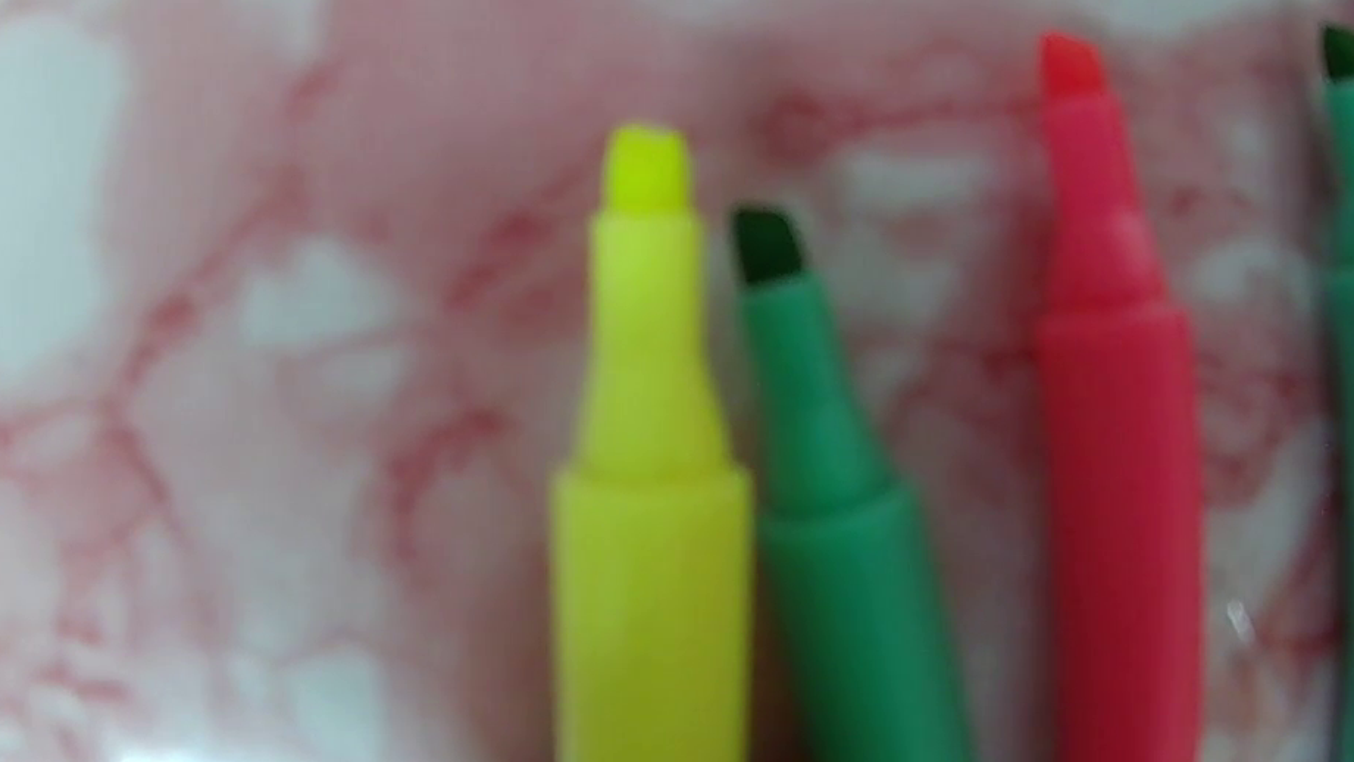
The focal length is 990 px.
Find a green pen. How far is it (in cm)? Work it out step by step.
Position in the image: (862, 611)
Edge pixels: (767, 574), (926, 535)
Apparent size = sqrt((926 - 767)**2 + (574 - 535)**2) = 164 px
Real size ~ 1.4 cm
Distance from the camera = focal length * real size / apparent size = 990 * 1.4 / 164 = 8.5 cm
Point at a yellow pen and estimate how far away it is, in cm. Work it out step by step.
Position in the image: (649, 493)
Edge pixels: (553, 647), (750, 647)
Apparent size = 750 - 553 = 197 px
Real size ~ 1.5 cm
Distance from the camera = focal length * real size / apparent size = 990 * 1.5 / 197 = 7.5 cm
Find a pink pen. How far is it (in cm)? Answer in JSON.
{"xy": [1112, 493], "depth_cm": 7.9}
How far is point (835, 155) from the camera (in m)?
0.09
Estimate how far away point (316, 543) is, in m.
0.09
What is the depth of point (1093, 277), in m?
0.08
